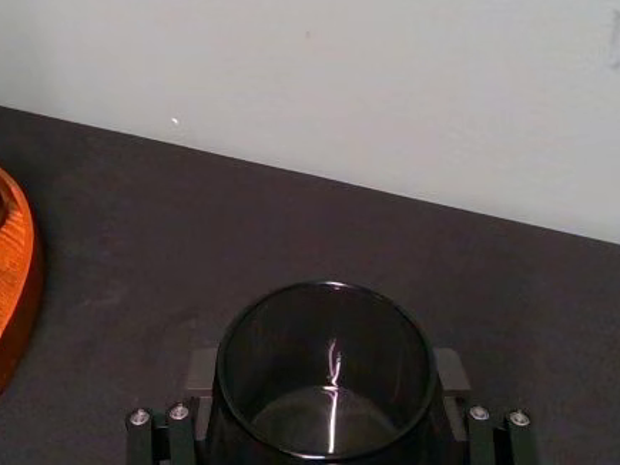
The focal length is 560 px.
Find the depth of point column 284, row 26. Use inches. Format: JSON Answer: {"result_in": 12.7}
How far away does point column 419, row 30 sit from the point where this was shot? Use inches. Format: JSON Answer: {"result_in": 11.6}
Need the farther of point column 160, row 425 and point column 230, row 284 from the camera. Format: JSON Answer: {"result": "point column 230, row 284"}
Between point column 14, row 391 and point column 419, row 30, what's the distance? Use inches. Format: JSON Answer: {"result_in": 10.2}
Next, the distance between point column 160, row 425 and point column 489, row 117. Use inches. Format: JSON Answer: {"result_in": 9.3}
What distance separates point column 14, row 391 from the camera? Use inches. Format: JSON Answer: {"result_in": 9.3}
What's the camera's distance to point column 489, row 117? Use inches. Format: JSON Answer: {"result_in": 12.1}
Camera distance of point column 157, row 264? Use inches. Format: JSON Answer: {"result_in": 11.8}
